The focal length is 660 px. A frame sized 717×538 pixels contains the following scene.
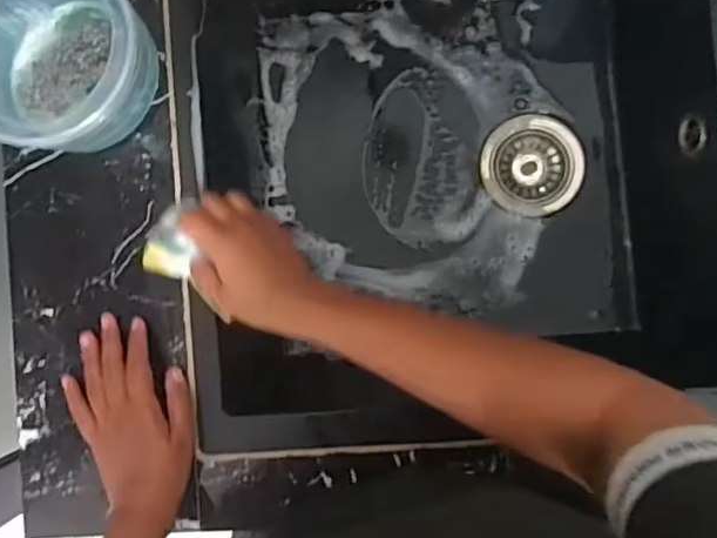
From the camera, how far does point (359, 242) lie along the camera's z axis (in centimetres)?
73.5

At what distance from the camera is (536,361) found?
0.443m

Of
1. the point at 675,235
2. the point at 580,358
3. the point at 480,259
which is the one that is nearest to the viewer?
the point at 580,358

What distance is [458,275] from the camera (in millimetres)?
725

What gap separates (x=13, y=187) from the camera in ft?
1.849

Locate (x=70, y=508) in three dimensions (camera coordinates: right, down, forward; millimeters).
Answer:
(-251, 208, 573)

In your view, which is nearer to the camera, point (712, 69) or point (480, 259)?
point (712, 69)

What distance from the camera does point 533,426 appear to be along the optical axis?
0.426m

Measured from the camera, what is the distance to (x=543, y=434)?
16.61 inches

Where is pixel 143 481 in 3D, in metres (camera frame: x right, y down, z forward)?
(-0.170, 0.167, 0.519)

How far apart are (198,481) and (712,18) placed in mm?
580

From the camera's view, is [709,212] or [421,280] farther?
[421,280]

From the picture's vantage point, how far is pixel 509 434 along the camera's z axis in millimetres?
434

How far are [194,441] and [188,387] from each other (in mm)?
45

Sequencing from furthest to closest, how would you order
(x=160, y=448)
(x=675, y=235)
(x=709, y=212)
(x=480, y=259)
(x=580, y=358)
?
(x=480, y=259), (x=675, y=235), (x=709, y=212), (x=160, y=448), (x=580, y=358)

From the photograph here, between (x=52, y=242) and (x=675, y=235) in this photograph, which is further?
(x=675, y=235)

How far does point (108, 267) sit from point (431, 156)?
36.7 centimetres

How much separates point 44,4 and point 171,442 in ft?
1.234

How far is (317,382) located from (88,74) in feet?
1.133

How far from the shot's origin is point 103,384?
0.538 m

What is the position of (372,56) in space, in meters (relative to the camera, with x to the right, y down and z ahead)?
(0.016, -0.238, 0.728)

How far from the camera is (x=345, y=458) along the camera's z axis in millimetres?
553

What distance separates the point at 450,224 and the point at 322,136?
173mm
